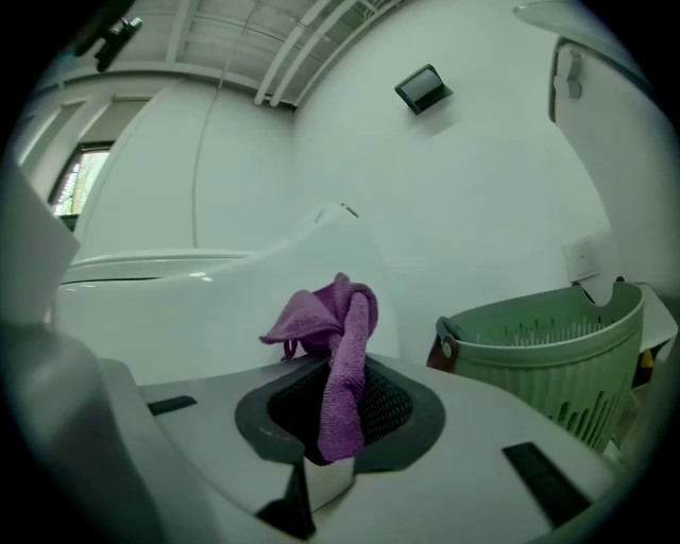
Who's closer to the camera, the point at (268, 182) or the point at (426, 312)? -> the point at (426, 312)
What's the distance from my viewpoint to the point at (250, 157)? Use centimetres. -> 104.1 centimetres
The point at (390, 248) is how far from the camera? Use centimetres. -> 56.6 centimetres
